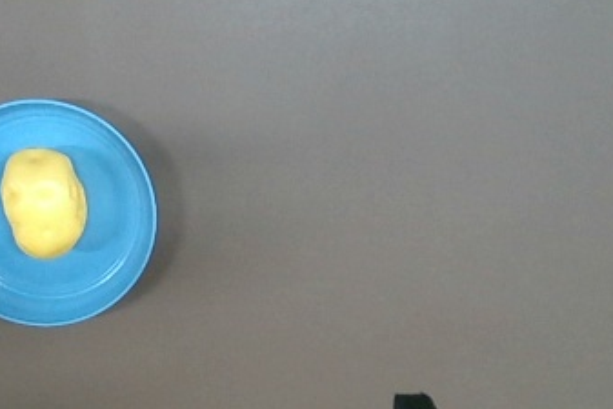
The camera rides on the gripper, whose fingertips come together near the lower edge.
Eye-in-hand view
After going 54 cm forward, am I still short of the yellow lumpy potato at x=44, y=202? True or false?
False
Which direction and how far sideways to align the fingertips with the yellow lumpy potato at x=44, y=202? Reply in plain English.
Relative to the jaws, the side-to-side position of the yellow lumpy potato at x=44, y=202 is 5.4 in to the left.
